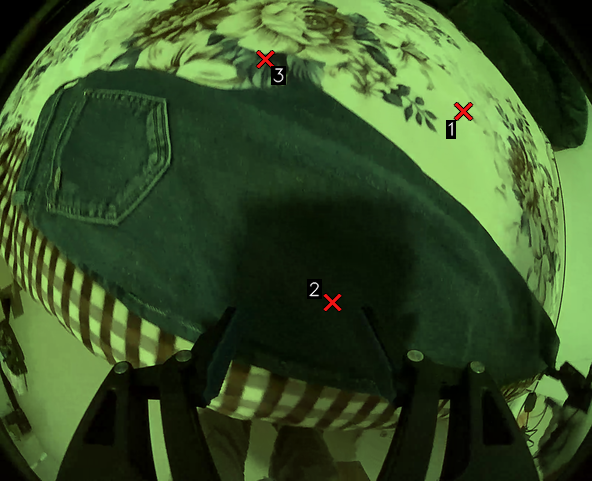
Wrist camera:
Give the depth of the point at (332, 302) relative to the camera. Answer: 5.9 inches
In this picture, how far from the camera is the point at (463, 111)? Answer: 7.5 inches
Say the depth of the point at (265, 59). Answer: 6.2 inches
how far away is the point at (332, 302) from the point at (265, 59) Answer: 8.9 inches
